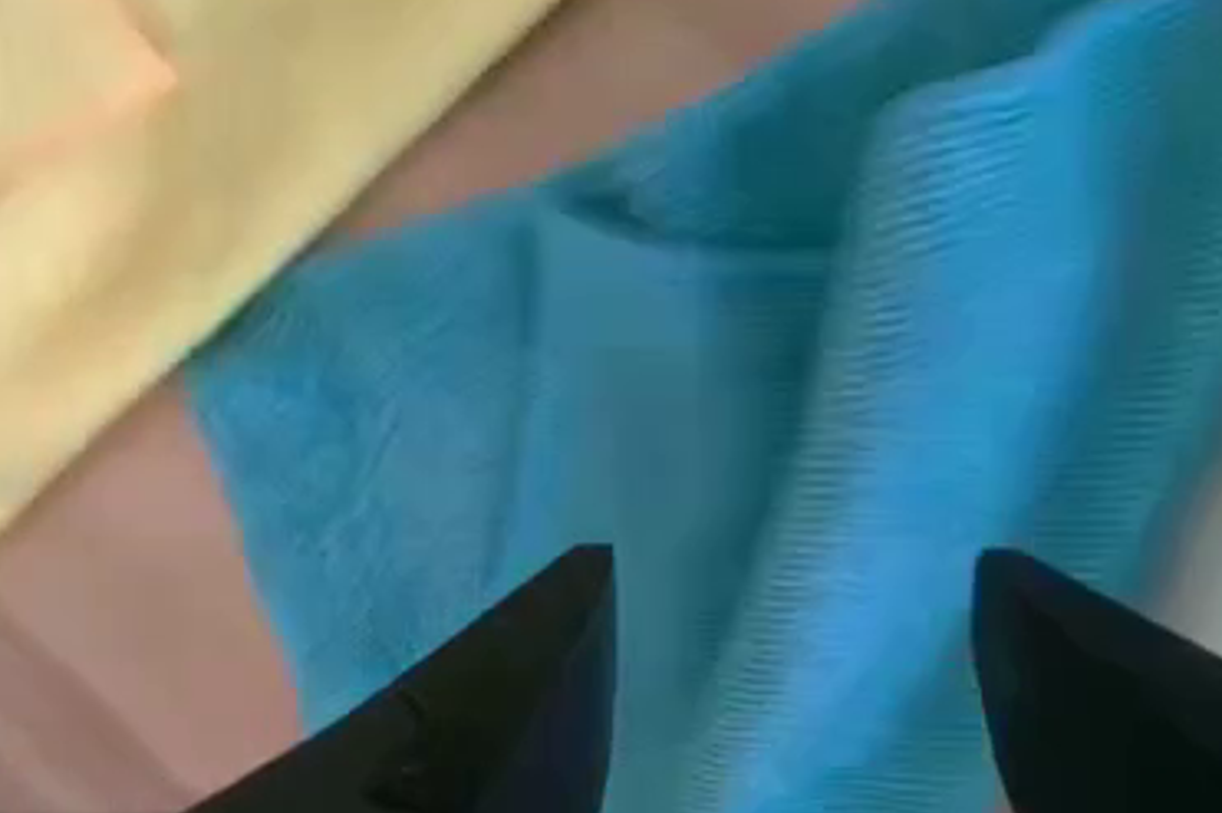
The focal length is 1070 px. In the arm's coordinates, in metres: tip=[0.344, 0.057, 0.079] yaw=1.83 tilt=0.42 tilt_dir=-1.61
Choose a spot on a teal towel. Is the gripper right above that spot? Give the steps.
Teal towel: at (838, 343)
Going straight down, the gripper lands at: (945, 444)
Error right in the image ≈ -0.016 m
Error up in the image ≈ 0.016 m
Image right, in the arm's axes = (cos(yaw), sin(yaw)) = (cos(1.83), sin(1.83)) = (-0.256, 0.967)
Image up, in the arm's axes = (-sin(yaw), cos(yaw)) = (-0.967, -0.256)
Move = error right · image right + error up · image up = -0.016 · (-0.256, 0.967) + 0.016 · (-0.967, -0.256) = (-0.011, -0.020) m
Goal = tip + move = (0.344, 0.057) + (-0.011, -0.020) = (0.333, 0.037) m
Length of the move = √((-0.011)² + (-0.020)²) = 0.023 m
Lined up (within 0.02 m)? 0.023 ≥ 0.02, so no
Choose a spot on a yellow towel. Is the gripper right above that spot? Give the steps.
Yellow towel: at (113, 27)
Going straight down, the gripper lands at: (945, 444)
Error right in the image ≈ -0.166 m
Error up in the image ≈ 0.067 m
Image right, in the arm's axes = (cos(yaw), sin(yaw)) = (cos(1.83), sin(1.83)) = (-0.256, 0.967)
Image up, in the arm's axes = (-sin(yaw), cos(yaw)) = (-0.967, -0.256)
Move = error right · image right + error up · image up = -0.166 · (-0.256, 0.967) + 0.067 · (-0.967, -0.256) = (-0.022, -0.178) m
Goal = tip + move = (0.344, 0.057) + (-0.022, -0.178) = (0.322, -0.121) m
Length of the move = √((-0.022)² + (-0.178)²) = 0.179 m
Lined up (within 0.02 m)? 0.179 ≥ 0.02, so no
